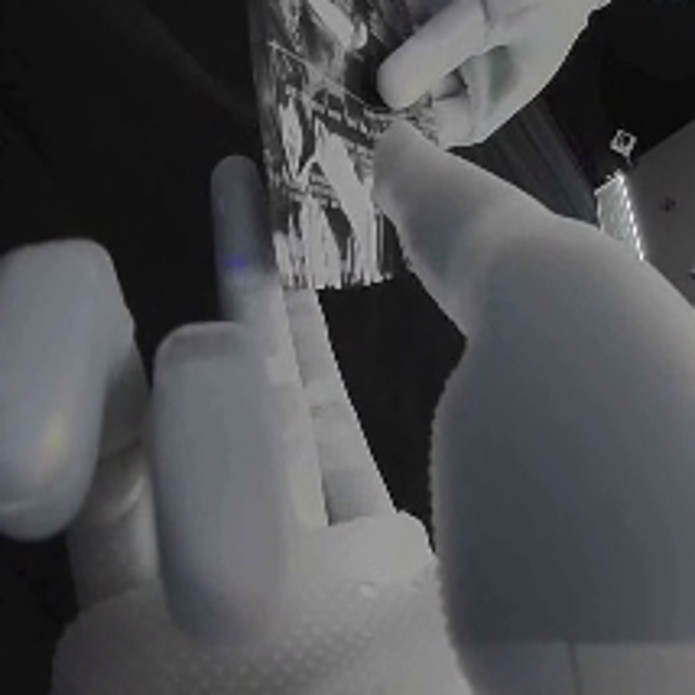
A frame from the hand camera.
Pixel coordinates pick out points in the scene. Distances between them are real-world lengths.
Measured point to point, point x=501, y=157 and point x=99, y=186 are 1533 millimeters apart.
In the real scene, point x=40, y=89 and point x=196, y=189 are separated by 255 millimeters, point to point.
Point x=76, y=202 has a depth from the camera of 484 millimeters.
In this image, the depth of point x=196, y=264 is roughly 576 millimeters.
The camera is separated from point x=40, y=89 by 477 millimeters.
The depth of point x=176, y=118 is 616 millimeters.
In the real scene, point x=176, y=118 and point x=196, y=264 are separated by 202 millimeters, point to point.
